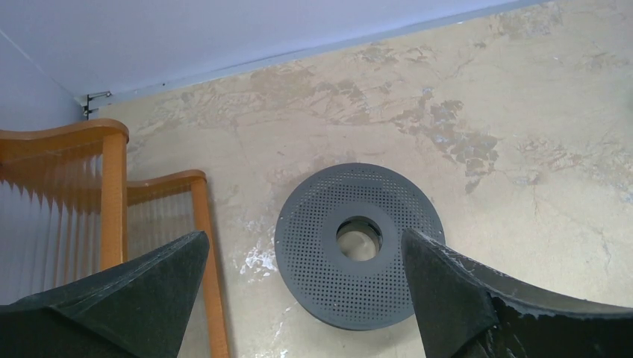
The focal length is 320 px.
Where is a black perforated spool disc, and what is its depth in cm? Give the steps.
Position in the image: (352, 292)
Opposite edges: (321, 320), (388, 169)
Apparent size = sqrt((388 - 321)^2 + (320 - 169)^2) = 165 px
Real size ≈ 19.8 cm
Depth = focal length * real size / apparent size = 320 * 19.8 / 165 = 38.4 cm
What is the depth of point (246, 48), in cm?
58.9
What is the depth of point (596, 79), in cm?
56.1
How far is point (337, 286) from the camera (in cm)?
35.2
